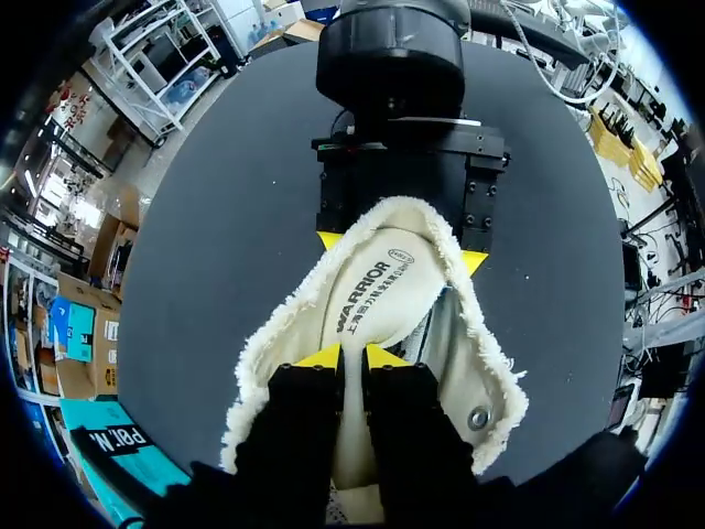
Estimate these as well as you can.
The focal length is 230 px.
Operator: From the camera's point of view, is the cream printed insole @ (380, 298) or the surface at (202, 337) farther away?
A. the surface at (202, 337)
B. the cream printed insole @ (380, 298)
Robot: A
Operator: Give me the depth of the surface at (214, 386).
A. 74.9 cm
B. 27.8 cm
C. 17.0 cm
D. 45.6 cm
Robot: C
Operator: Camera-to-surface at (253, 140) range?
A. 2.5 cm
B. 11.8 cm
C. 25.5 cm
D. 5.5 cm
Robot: C
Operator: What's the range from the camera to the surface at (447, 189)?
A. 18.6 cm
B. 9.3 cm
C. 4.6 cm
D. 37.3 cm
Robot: A
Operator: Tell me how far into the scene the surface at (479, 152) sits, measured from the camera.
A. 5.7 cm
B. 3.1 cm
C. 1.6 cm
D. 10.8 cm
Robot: D
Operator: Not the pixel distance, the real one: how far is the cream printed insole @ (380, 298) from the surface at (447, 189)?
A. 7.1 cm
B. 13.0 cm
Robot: B
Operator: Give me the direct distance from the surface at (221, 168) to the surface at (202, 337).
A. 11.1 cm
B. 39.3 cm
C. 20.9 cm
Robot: C
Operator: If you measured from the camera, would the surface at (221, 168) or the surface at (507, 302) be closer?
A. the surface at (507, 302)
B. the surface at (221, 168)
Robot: A
